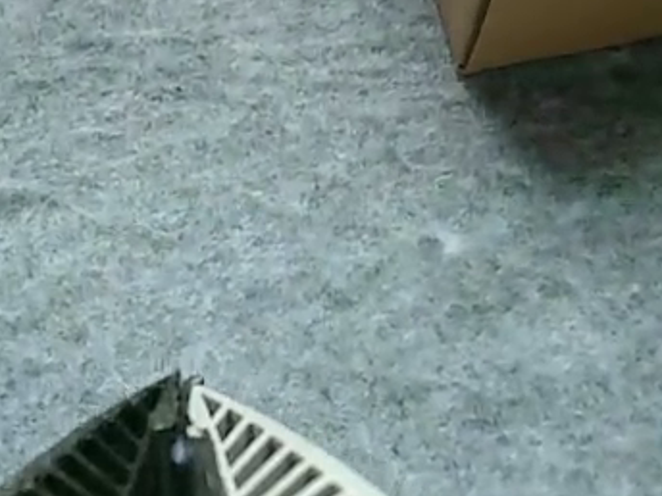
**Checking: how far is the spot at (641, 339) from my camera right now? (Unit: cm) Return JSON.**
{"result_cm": 17.3}

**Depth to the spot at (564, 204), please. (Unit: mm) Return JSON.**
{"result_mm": 182}

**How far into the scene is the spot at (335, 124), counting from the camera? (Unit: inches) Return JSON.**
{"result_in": 7.4}

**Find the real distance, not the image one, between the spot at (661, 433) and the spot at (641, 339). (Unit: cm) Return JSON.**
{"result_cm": 1.8}

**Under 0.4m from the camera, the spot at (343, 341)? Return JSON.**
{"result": true}

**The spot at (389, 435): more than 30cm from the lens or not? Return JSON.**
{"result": false}

